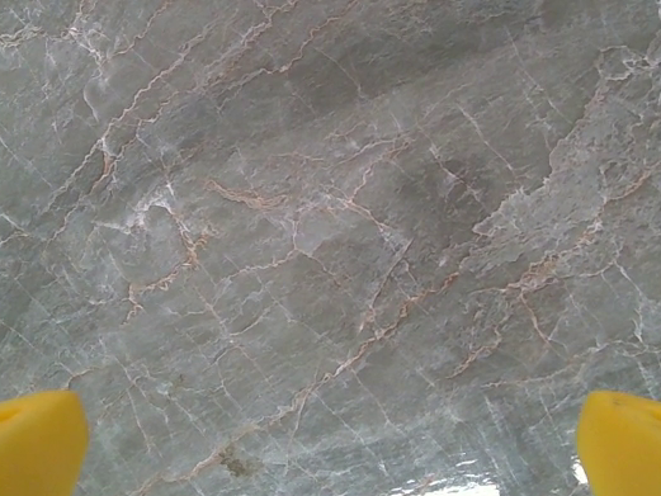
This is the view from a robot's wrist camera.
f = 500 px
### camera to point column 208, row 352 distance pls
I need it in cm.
18.6 cm

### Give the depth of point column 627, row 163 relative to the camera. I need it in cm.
14.8 cm

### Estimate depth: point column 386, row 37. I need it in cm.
16.0 cm

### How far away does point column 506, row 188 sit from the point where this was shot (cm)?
15.7 cm

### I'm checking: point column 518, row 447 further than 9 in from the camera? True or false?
false

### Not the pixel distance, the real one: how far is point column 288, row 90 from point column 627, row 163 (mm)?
110 mm

